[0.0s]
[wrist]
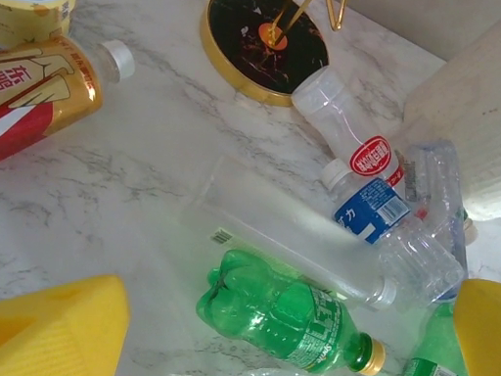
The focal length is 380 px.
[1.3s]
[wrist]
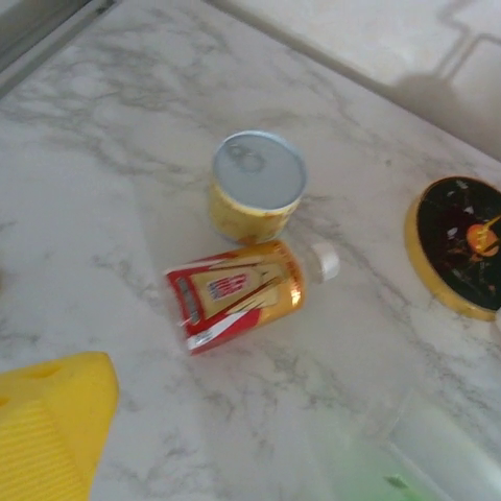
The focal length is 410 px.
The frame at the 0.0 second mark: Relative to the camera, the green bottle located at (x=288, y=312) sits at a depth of 27.7 cm.
